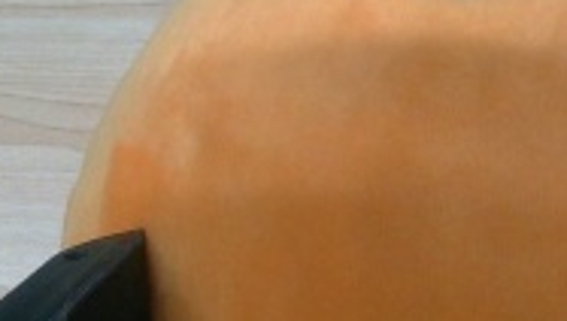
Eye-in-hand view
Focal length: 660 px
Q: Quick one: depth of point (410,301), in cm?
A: 7.8 cm
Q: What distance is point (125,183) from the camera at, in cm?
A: 9.5 cm
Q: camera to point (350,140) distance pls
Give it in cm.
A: 8.2 cm
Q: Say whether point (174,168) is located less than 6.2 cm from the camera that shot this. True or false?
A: False
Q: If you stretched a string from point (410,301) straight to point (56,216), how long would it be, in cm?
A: 15.1 cm
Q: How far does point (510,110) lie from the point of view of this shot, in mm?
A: 81 mm
